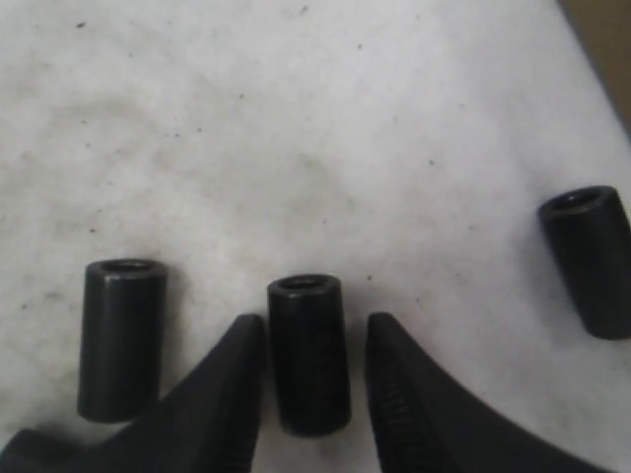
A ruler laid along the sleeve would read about 1.4 in.
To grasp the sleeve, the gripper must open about 0.7 in.
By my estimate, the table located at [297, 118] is 4.7 in from the camera.
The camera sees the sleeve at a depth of 4.1 in.
